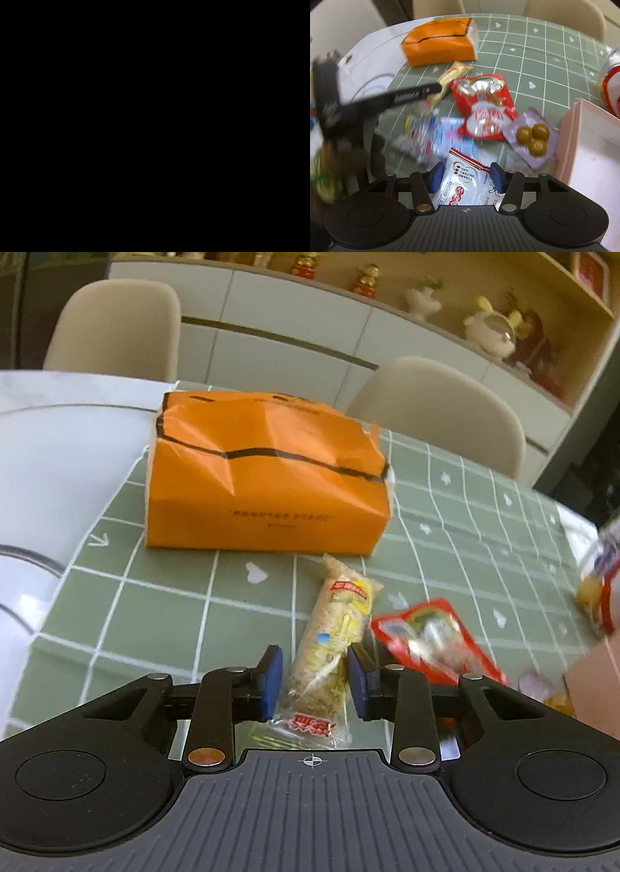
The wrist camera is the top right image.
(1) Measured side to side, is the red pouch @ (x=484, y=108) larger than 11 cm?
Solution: Nope
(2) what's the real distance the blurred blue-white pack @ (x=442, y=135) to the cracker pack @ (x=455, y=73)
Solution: Approximately 12.3 cm
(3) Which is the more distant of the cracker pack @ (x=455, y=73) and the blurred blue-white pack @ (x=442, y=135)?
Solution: The cracker pack
